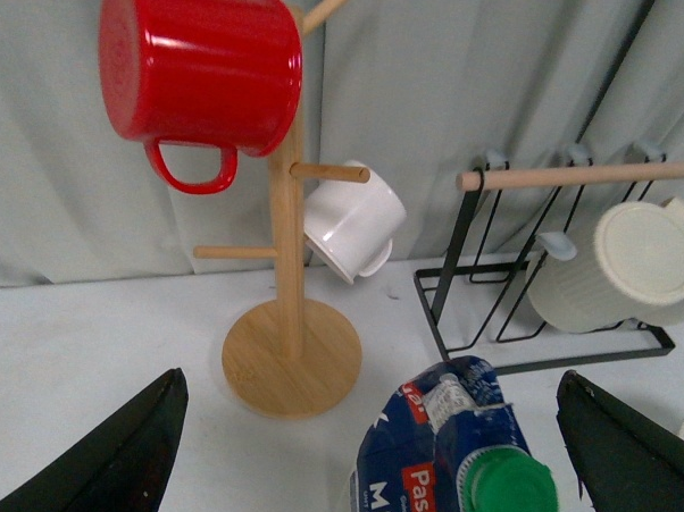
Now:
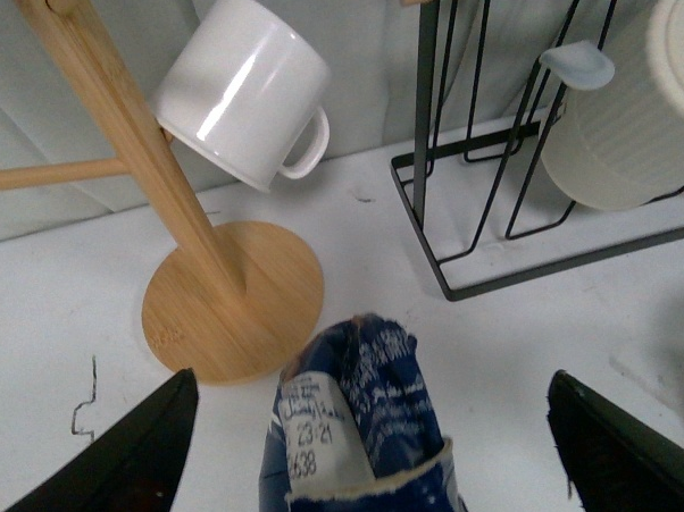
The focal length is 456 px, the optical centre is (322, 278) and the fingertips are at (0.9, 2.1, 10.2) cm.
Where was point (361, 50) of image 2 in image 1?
[414, 198]
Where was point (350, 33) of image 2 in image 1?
[410, 186]
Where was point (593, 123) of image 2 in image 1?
[562, 275]
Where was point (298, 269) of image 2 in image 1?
[344, 341]
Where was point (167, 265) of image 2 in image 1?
[243, 322]
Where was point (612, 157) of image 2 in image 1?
[573, 298]
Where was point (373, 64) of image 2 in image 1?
[419, 207]
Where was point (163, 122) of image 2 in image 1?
[304, 229]
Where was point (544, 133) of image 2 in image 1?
[533, 275]
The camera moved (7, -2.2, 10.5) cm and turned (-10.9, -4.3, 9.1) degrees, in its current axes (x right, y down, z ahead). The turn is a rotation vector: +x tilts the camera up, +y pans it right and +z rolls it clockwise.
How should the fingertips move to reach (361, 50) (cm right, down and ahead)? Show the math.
Same point in image 1: (414, 198)
Lens distortion: small
Corrected for the turn = (414, 198) rotated by (10.9, 4.3, -9.1) degrees = (434, 84)
Disparity in x = 434 - 361 = 73 px
Pixels from centre = 434 - 322 = 112 px
Depth = (focal length * move right - pixels from centre * move ahead) / disparity = (456 * 7 - 112 * 10.5) / 73 = (3192 - 1176) / 73 = 2016 / 73 = 27.6 cm
Right of the camera ~ 2.4 cm
Down from the camera ~ -14.0 cm
From the fingertips = (right, down, depth) - fingertips = (2.4, -14.0, 27.6) - (0.9, 2.1, 10.2) = (1.5, -16.1, 17.4) cm
If I closed now, would that point be between the fingertips? no
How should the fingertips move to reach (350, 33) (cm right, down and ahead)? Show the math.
Same point in image 1: (410, 186)
Lens distortion: small
Corrected for the turn = (410, 186) rotated by (10.9, 4.3, -9.1) degrees = (429, 72)
Disparity in x = 429 - 350 = 79 px
Pixels from centre = 429 - 322 = 107 px
Depth = (focal length * move right - pixels from centre * move ahead) / disparity = (456 * 7 - 107 * 10.5) / 79 = (3192 - 1123.5) / 79 = 2068.5 / 79 = 26.2 cm
Right of the camera = (x - centre x) * depth / focal length = (350 - 322) * 26.2 / 456 = 1.6 cm
Down from the camera = (y - centre y) * depth / focal length = (33 - 278) * 26.2 / 456 = -14.1 cm
From the fingertips = (right, down, depth) - fingertips = (1.6, -14.1, 26.2) - (0.9, 2.1, 10.2) = (0.7, -16.2, 16.0) cm
If I closed now, would that point be between the fingertips? no
